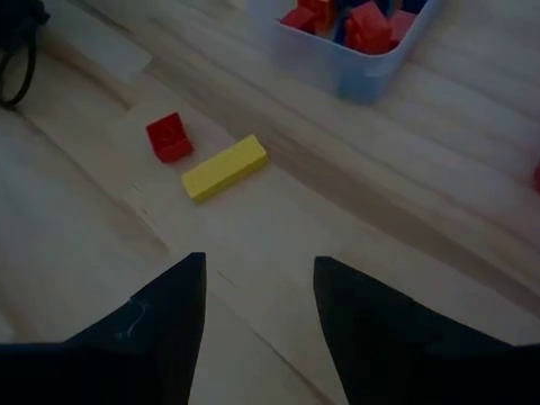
Operator: Which way must the camera pan, right or left, for the small red cube @ (169,137) to arrive at the middle of the frame?
Robot: left
Operator: Would the small red cube @ (169,137) be on the left or right hand side of a person facing the camera head-on?
Robot: right
